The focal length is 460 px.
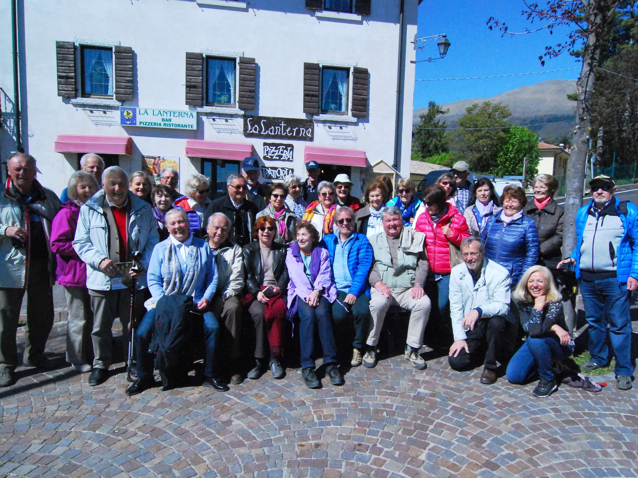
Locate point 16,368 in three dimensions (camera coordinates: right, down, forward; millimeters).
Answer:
(-2896, 1240, 4350)

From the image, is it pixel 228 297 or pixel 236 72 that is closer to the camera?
pixel 228 297

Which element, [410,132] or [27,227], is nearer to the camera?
[27,227]

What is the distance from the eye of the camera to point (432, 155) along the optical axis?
6202cm

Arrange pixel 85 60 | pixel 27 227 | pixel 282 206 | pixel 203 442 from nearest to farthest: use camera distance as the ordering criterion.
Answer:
pixel 203 442, pixel 27 227, pixel 282 206, pixel 85 60

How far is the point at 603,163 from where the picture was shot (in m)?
39.8

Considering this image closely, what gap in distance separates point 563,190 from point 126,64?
34111 mm

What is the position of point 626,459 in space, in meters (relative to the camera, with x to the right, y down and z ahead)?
(2.05, 1.47, 3.07)

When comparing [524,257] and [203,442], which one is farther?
[524,257]

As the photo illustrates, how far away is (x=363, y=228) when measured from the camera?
5.55m

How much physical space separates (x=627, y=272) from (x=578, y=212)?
0.73 m

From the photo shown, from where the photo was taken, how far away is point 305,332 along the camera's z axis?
4300 millimetres

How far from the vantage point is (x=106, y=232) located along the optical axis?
4.06 metres

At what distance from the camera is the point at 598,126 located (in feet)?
123

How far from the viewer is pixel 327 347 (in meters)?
4.28

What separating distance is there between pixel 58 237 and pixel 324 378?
273 cm

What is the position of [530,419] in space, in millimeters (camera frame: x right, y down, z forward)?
(1645, 1403, 3576)

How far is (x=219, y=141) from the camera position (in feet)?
43.9

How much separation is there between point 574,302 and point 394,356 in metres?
2.09

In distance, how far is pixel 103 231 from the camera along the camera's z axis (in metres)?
4.05

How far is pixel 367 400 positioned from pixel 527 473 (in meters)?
1.33

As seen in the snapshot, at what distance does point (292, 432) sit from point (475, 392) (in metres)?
1.70

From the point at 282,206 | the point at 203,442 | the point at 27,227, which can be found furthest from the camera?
the point at 282,206
